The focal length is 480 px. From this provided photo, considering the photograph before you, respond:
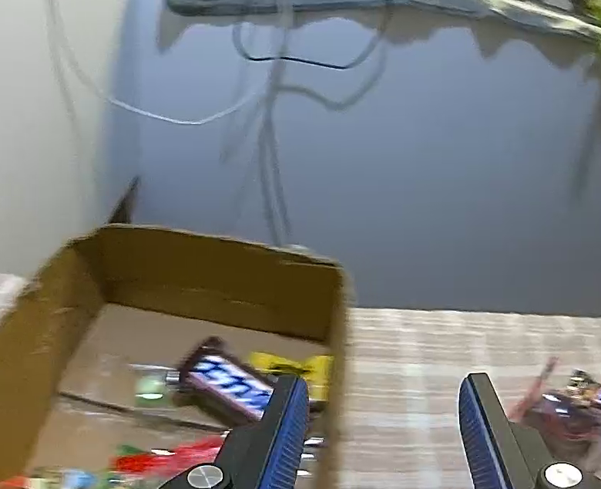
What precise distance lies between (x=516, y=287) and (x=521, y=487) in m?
0.825

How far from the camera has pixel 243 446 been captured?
3.54 inches

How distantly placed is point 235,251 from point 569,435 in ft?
0.694

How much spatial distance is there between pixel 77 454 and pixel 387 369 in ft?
0.620

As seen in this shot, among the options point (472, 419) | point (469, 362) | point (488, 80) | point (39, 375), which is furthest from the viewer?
point (488, 80)

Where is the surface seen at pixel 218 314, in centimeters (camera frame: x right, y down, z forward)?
(-5.2, 4.3, 29.3)

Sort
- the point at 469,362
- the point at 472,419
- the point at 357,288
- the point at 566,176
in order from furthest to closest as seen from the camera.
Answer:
the point at 357,288 > the point at 566,176 > the point at 469,362 > the point at 472,419

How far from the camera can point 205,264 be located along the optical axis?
0.278 meters

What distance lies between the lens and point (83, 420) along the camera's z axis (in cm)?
23.0

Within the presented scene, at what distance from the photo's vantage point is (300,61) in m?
0.601

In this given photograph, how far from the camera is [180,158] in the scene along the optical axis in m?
0.694

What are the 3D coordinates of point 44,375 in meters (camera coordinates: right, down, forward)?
(-0.147, 0.069, 0.232)

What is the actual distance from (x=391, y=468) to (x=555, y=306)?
76.6 centimetres

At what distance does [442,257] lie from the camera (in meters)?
0.775

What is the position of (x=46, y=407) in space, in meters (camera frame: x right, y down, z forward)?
(-0.146, 0.087, 0.229)

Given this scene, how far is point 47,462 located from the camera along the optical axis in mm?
206

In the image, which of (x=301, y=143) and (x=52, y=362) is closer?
(x=52, y=362)

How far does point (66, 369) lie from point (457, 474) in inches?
9.02

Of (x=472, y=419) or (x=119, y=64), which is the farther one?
(x=119, y=64)

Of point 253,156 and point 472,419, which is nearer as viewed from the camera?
point 472,419

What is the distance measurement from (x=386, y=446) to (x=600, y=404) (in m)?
0.137

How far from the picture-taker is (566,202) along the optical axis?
0.704 metres

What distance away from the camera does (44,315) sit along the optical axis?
237 mm
